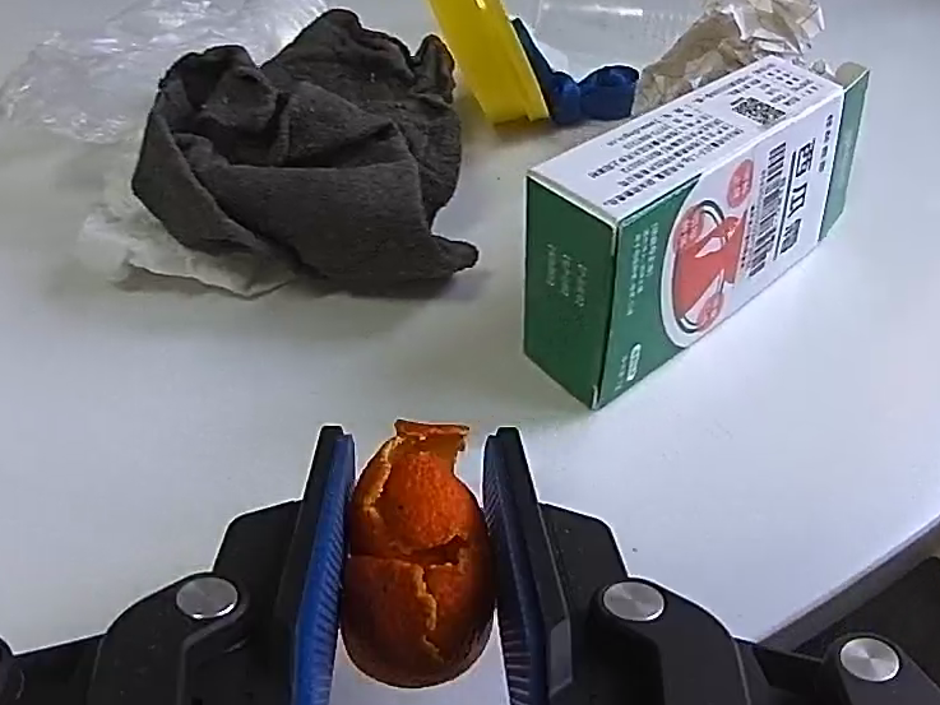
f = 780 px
If the robot was trying to centre the dark cloth located at (305,154), did its aim overshoot to the right?
=> yes
To centre the dark cloth located at (305,154) in view, should the wrist camera pan right or left?
=> left
